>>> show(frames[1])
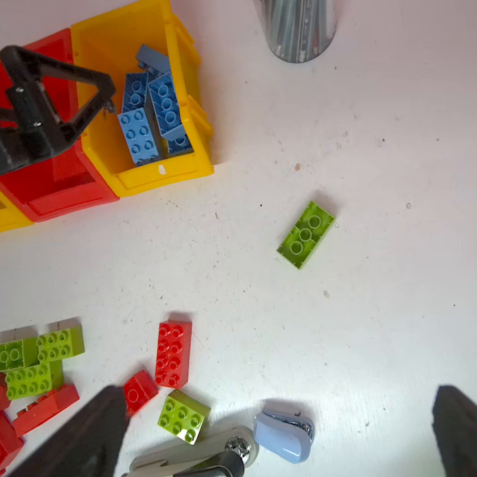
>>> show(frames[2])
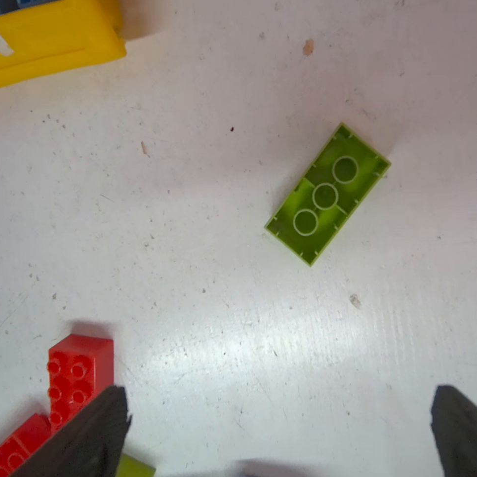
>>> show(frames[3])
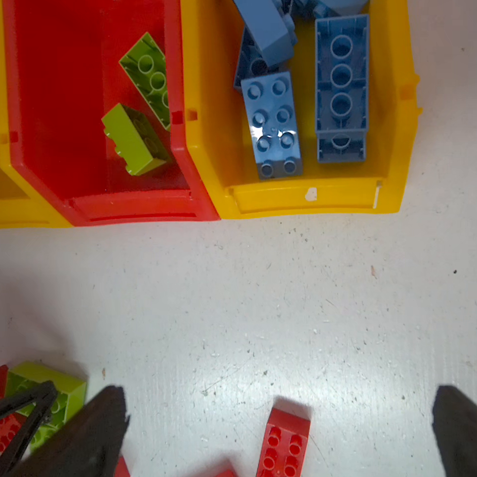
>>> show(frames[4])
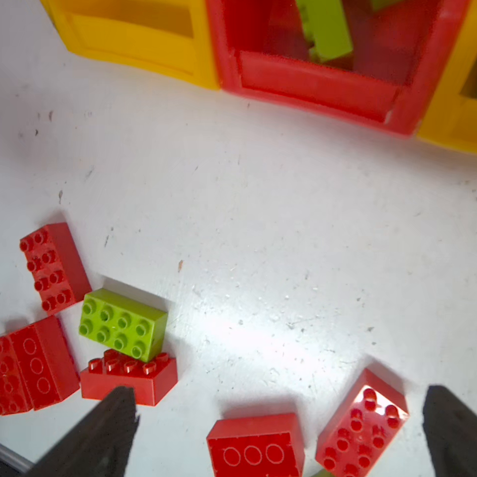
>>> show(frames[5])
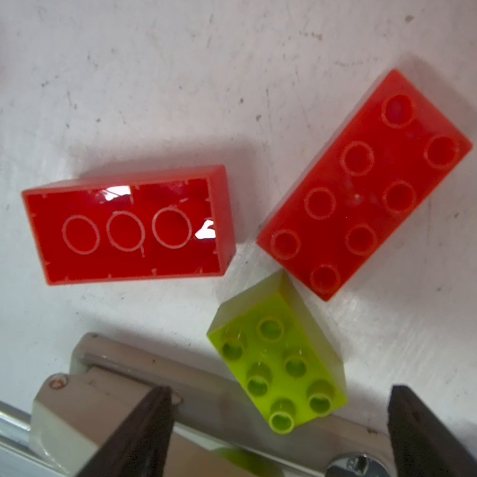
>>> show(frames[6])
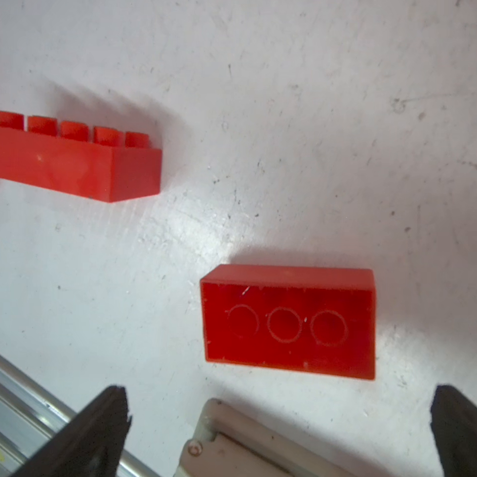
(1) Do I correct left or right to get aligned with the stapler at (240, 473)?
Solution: left
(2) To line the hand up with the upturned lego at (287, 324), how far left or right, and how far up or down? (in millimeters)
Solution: right by 5, up by 0
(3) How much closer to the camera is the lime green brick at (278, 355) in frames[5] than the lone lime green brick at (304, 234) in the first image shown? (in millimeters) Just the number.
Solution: 240
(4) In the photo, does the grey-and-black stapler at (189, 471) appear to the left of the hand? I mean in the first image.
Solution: Yes
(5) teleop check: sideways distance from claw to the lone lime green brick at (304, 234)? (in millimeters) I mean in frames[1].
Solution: right by 33
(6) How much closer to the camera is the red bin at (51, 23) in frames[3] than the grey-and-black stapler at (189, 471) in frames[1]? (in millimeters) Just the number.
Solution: 84
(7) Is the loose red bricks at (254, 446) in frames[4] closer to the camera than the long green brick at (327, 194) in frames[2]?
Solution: No
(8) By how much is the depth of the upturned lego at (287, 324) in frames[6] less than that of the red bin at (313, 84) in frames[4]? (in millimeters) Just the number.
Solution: 68
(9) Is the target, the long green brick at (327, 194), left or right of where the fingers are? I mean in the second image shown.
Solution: right
